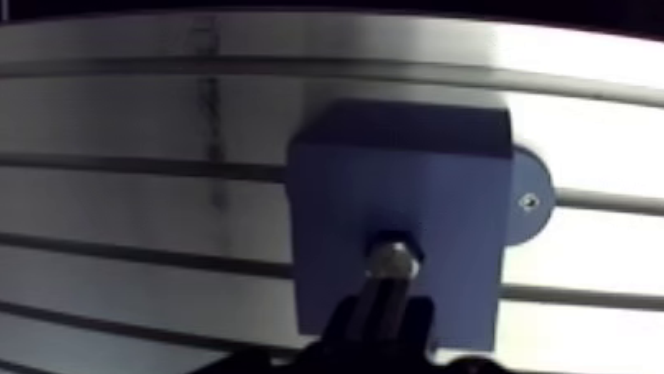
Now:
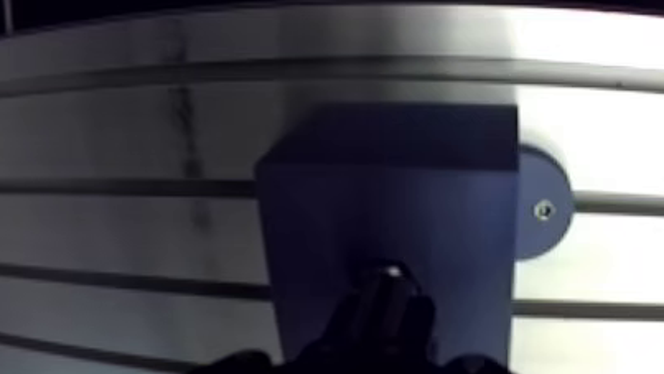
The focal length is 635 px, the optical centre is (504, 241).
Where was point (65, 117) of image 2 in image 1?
[94, 98]
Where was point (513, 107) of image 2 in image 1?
[505, 111]
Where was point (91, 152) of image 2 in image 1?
[117, 132]
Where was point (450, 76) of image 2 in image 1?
[453, 81]
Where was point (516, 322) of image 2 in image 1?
[502, 305]
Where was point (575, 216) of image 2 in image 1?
[555, 209]
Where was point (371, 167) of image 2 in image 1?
[390, 151]
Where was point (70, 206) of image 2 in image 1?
[90, 182]
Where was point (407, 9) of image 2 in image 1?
[420, 20]
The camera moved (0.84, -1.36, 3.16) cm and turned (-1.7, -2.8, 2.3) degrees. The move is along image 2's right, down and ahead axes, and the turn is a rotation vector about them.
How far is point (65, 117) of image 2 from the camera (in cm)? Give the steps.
In image 1: (94, 98)
Lens distortion: too large to triangulate
Depth by eye ≈ 22.9 cm
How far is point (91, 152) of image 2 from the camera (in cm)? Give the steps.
In image 1: (117, 132)
Lens distortion: too large to triangulate
Depth by eye ≈ 23.7 cm
